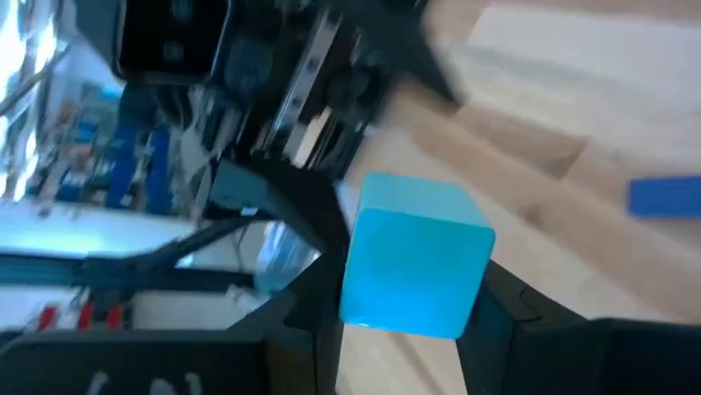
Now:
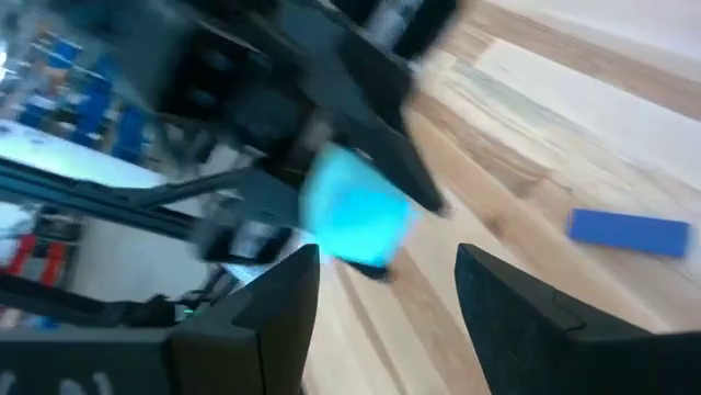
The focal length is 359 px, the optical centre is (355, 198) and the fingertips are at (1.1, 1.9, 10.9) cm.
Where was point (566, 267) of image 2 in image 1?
[636, 249]
